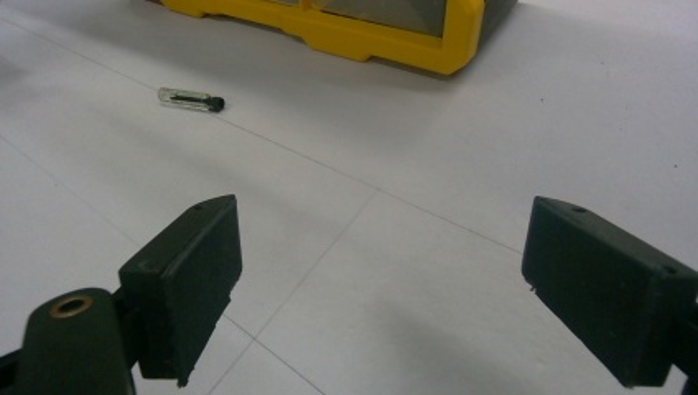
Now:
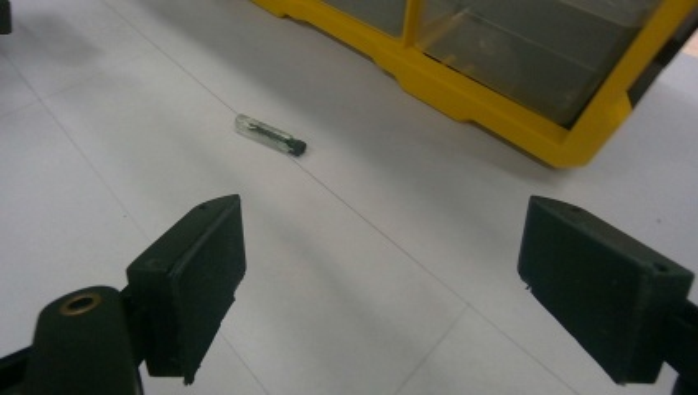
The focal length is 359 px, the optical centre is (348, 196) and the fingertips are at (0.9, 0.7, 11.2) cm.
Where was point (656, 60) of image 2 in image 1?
out of view
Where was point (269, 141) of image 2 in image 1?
[190, 105]
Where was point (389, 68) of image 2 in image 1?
[295, 31]
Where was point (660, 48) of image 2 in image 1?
out of view
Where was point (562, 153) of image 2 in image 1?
[445, 57]
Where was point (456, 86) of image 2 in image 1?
[353, 28]
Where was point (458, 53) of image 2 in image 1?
[352, 6]
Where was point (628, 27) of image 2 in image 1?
out of view
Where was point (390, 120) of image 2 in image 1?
[302, 72]
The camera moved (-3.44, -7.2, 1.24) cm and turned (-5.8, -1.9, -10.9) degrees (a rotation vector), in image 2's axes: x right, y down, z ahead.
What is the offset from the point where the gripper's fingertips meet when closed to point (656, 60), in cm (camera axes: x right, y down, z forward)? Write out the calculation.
Same point in image 1: out of view, so can't triangulate
Depth ≈ 16.0 cm
Right of the camera ≈ 13.8 cm
Down from the camera ≈ -6.2 cm
From the fingertips = (right, down, depth) - fingertips = (13.8, -6.2, 16.0) - (0.9, 0.7, 11.2) = (12.9, -6.9, 4.8) cm
If I closed now, would that point be between the fingertips? no
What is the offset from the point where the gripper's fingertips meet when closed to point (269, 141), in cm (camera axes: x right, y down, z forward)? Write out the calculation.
Same point in image 1: (190, 105)
Lens distortion: small
With the camera's turn undone = (190, 105) rotated by (5.8, 1.9, 10.9) degrees = (222, 39)
Parallax in y = 39 - 141 = -102 px
Pixels from centre = 39 - 196 = -157 px
Depth = (focal length · move down - pixels from centre · move ahead) / parallax = (359 · (-7.2) - (-157) · 1.24) / (-102) = (-2584.8 - (-194.68)) / (-102) = -2390.12 / (-102) = 23.4 cm
Right of the camera = (x - centre x) · depth / focal length = (269 - 348) · 23.4 / 359 = -5.1 cm
Down from the camera = (y - centre y) · depth / focal length = (141 - 196) · 23.4 / 359 = -3.6 cm
From the fingertips = (right, down, depth) - fingertips = (-5.1, -3.6, 23.4) - (0.9, 0.7, 11.2) = (-6.0, -4.3, 12.2) cm
If I closed now, would that point be between the fingertips? no
